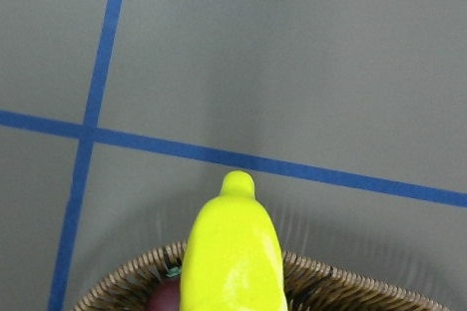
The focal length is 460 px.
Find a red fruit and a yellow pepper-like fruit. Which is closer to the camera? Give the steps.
Red fruit: at (162, 307), depth ≈ 26.8 cm
Yellow pepper-like fruit: at (233, 292), depth ≈ 14.7 cm
Depths: 14.7 < 26.8
Closer to the camera: yellow pepper-like fruit
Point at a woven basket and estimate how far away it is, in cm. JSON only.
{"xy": [325, 294], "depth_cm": 29.9}
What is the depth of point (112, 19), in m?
0.33
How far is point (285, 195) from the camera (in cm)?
32.9
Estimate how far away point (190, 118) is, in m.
0.33
